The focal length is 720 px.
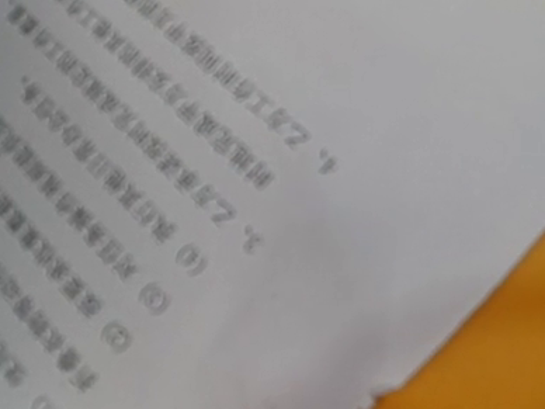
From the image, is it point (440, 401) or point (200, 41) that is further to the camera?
point (200, 41)

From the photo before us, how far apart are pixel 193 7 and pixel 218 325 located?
56 millimetres

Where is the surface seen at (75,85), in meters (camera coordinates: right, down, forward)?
(-0.035, -0.021, 0.124)

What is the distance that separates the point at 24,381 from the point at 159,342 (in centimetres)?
2.4

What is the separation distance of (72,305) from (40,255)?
0.011m

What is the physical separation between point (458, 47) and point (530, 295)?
0.042 meters

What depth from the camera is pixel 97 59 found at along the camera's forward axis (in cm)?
12.5

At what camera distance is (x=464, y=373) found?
10.2 centimetres

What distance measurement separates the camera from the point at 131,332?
0.111 meters

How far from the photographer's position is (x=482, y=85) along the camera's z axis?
0.112 m

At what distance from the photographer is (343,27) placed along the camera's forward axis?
11.8 cm

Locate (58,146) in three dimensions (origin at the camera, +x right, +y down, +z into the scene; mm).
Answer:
(-37, -10, 121)

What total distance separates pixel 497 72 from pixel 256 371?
6.1 centimetres

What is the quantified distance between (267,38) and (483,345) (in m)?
0.061

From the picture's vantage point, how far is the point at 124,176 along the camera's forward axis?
0.387 feet

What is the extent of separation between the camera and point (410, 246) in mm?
108

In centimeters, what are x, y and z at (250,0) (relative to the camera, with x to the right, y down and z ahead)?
(-0.4, -3.6, 12.3)

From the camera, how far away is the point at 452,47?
0.376 ft

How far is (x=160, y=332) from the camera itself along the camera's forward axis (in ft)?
0.362
